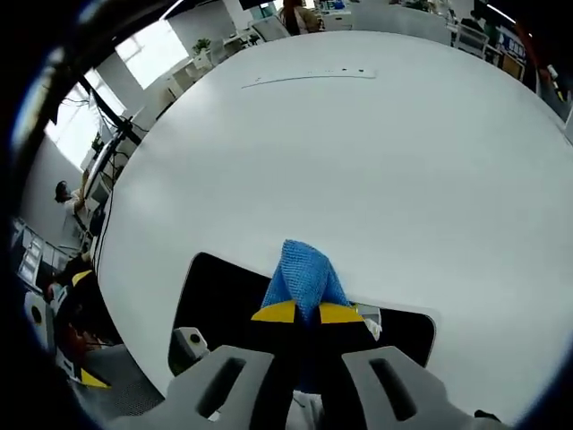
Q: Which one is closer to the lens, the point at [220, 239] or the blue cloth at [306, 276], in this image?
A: The blue cloth at [306, 276]
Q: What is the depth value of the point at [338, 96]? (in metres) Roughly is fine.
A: Approx. 0.25 m
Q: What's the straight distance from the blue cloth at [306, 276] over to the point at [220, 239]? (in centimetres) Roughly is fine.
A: Approx. 12 cm
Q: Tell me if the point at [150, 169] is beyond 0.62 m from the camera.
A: No
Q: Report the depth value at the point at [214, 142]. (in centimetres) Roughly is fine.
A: Approx. 28 cm
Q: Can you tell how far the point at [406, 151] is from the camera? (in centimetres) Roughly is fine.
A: Approx. 17 cm
